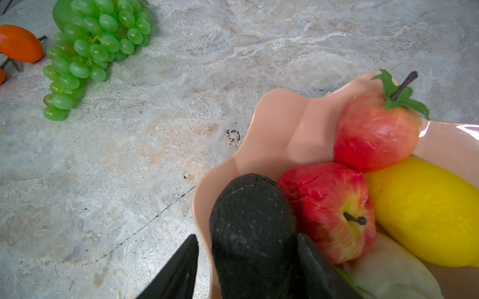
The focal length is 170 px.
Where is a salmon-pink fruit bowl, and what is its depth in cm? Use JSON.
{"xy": [288, 140], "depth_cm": 16.9}
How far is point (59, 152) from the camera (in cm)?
20.8
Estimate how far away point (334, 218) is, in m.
0.107
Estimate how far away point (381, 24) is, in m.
0.259
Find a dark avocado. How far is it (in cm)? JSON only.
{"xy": [262, 261], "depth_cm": 7.3}
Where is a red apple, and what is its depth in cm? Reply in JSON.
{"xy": [325, 189], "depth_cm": 11.2}
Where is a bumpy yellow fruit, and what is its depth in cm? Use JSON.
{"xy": [424, 201], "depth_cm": 11.4}
